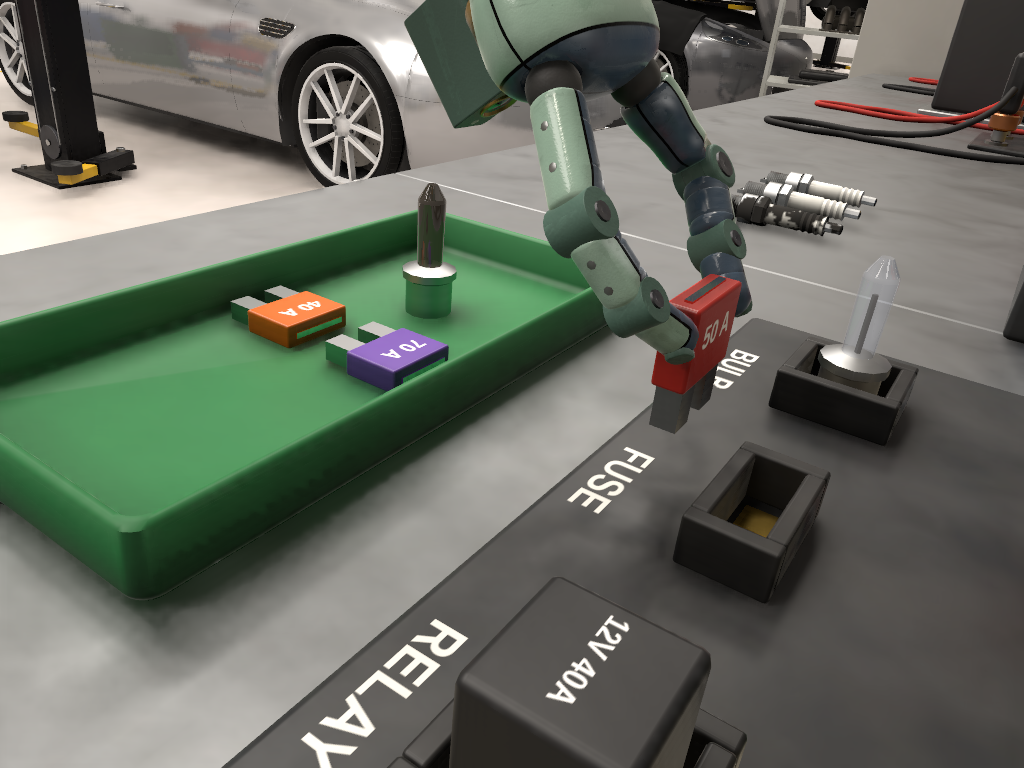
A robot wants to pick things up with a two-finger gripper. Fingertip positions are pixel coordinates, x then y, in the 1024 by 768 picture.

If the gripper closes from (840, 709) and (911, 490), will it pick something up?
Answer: No

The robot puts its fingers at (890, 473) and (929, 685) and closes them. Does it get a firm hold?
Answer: No

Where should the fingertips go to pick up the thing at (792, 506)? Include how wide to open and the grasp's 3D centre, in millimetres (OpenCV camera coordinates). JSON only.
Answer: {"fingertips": [[666, 490], [847, 569]], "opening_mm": 46, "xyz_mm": [59, 35, 193]}

